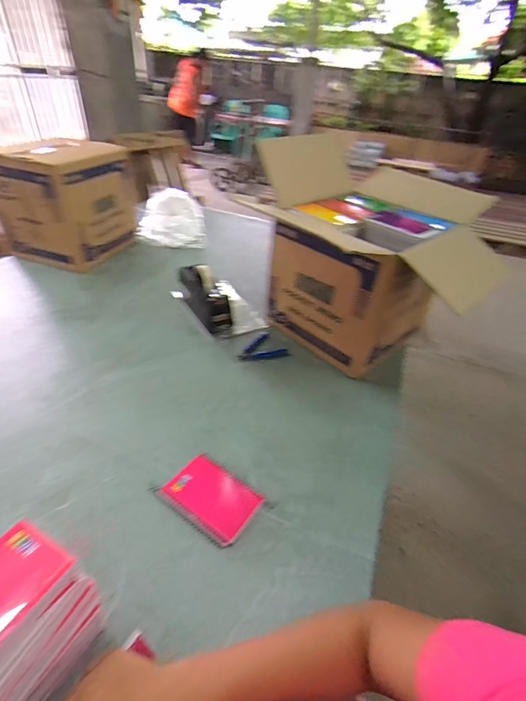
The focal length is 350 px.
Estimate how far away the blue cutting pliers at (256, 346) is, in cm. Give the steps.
Edge pixels: (237, 357), (287, 349)
Real size across the view ≈ 11.7 cm
Size in the image = sqrt((287 - 237)^2 + (357 - 349)^2) = 51 px
Depth = focal length * real size / size in the image = 350 * 11.7 / 51 = 80.3 cm
